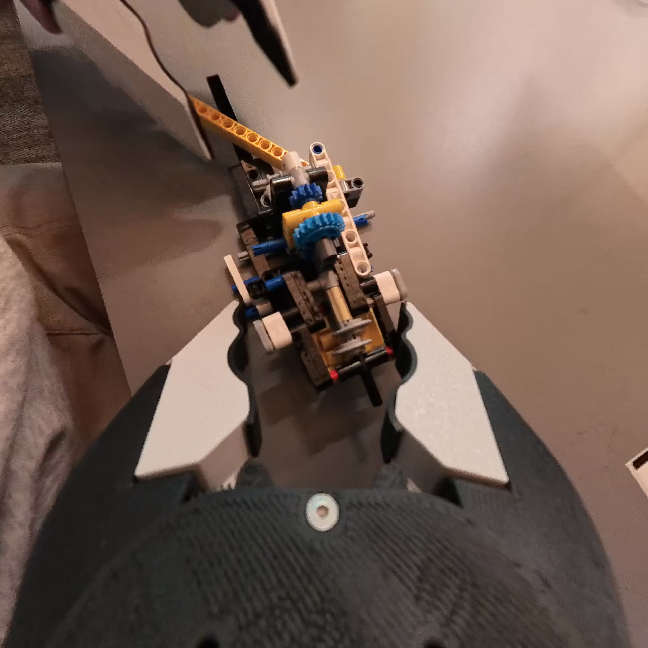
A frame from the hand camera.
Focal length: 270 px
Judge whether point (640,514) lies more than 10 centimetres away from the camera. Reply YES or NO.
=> YES.
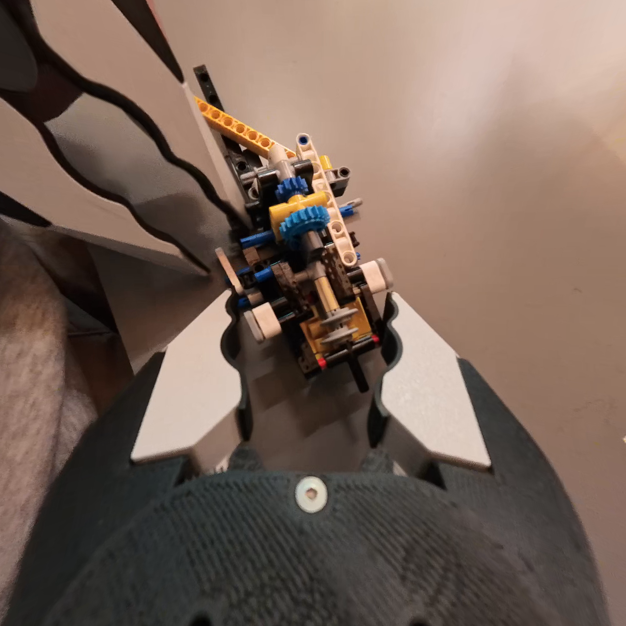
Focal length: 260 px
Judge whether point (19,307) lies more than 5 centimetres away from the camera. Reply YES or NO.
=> YES.
